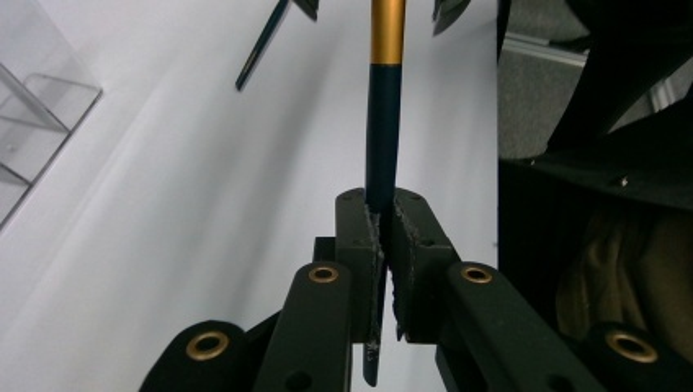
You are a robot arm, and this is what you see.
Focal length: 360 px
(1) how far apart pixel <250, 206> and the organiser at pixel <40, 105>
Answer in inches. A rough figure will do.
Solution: ~5 inches
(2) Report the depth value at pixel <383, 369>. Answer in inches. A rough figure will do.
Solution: ~7 inches
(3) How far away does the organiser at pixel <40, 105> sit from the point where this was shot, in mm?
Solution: ~210 millimetres
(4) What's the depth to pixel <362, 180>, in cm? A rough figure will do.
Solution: ~24 centimetres
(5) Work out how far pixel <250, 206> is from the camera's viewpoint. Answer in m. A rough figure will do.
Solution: ~0.22 metres
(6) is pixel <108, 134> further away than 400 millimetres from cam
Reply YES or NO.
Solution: NO
